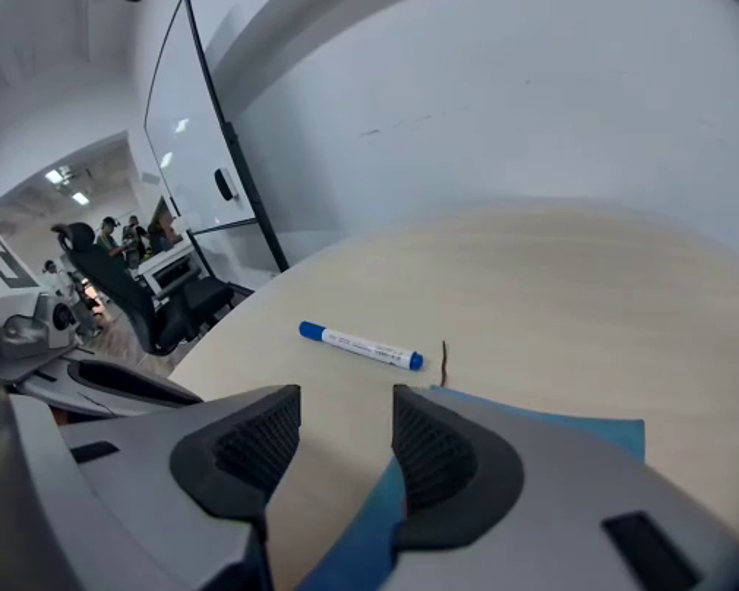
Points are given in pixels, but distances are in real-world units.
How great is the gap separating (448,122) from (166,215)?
357.1cm

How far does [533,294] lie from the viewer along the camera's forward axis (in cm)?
22.6

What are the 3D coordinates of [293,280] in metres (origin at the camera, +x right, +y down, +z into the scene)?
(-0.147, -0.029, 0.411)

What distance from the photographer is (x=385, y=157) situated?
646 mm

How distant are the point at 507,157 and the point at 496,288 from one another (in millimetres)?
466

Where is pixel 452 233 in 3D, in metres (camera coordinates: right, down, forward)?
(0.164, -0.118, 0.411)

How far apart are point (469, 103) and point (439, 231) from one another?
1.260 ft

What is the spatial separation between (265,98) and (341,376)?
3.763ft

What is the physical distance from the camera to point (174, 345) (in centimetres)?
94.7

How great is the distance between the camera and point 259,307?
1.153ft

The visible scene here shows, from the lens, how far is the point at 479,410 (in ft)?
0.264

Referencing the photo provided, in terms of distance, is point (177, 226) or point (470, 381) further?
point (177, 226)

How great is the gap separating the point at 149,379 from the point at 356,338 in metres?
0.178

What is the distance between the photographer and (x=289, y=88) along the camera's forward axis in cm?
61.9

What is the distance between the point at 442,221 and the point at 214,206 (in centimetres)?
97.8

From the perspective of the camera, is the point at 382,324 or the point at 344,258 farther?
the point at 344,258

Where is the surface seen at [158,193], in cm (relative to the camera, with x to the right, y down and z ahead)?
(-268.7, -127.1, 190.8)

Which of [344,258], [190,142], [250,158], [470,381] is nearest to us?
[470,381]

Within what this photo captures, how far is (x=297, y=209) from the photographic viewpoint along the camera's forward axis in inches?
40.04

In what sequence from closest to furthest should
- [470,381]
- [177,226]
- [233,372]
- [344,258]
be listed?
[470,381]
[233,372]
[344,258]
[177,226]

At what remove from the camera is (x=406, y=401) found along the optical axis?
98mm

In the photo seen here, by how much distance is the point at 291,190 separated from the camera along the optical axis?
959mm
